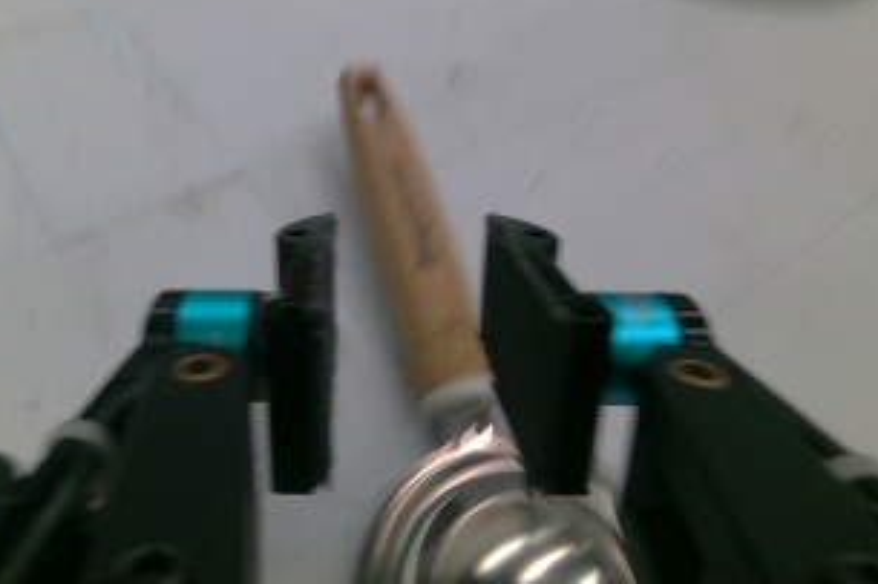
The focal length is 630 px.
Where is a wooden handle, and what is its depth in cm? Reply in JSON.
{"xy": [413, 237], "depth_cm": 17.4}
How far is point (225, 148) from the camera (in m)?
0.226
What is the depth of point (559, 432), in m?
0.080
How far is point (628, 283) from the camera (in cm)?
19.5
